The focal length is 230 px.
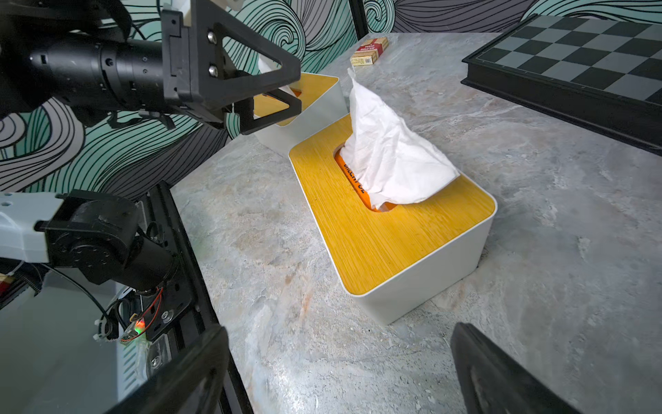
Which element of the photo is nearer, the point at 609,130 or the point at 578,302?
the point at 578,302

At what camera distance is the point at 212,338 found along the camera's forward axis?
8.8 cm

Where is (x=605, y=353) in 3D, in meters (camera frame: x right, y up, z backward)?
(0.202, -0.105, -0.174)

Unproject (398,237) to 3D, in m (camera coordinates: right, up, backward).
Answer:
(0.048, -0.024, -0.181)

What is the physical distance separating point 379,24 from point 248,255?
0.729 metres

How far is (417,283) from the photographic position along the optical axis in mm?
189

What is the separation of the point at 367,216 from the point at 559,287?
18.0 cm

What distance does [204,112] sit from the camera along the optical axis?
0.194m

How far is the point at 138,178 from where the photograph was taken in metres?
0.578

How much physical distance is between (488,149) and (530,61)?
13.8 cm

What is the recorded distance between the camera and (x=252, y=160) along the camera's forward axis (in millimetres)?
507

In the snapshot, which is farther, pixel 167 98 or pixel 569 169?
pixel 569 169

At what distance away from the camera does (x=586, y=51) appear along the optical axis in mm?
302

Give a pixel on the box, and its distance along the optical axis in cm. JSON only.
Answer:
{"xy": [393, 243], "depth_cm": 18.0}

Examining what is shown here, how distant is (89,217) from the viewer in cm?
26.8

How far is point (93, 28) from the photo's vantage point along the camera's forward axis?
7.48 inches

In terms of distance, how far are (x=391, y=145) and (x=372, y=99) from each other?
3.6 centimetres

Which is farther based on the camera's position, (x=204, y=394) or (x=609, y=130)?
(x=609, y=130)
